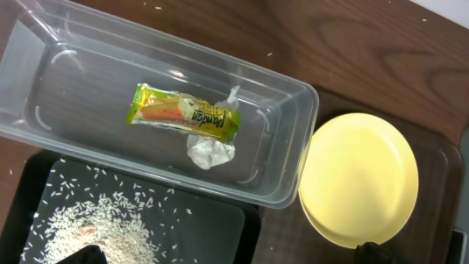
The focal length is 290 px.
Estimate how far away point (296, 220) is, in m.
0.40
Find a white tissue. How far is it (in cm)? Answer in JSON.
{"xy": [209, 153], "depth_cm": 34.2}
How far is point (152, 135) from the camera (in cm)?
36.6
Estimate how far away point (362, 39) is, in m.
0.43
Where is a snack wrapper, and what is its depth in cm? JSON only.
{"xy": [162, 109], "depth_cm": 34.0}
